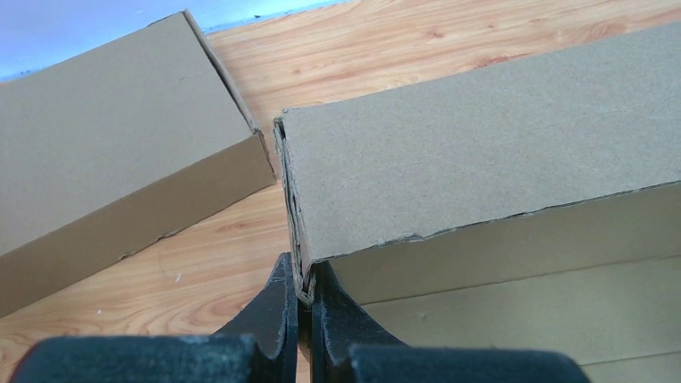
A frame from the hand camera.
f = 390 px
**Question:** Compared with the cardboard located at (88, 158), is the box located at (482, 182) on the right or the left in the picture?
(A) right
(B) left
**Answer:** (A)

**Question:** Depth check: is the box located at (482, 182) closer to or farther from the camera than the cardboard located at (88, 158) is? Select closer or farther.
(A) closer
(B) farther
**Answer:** (A)

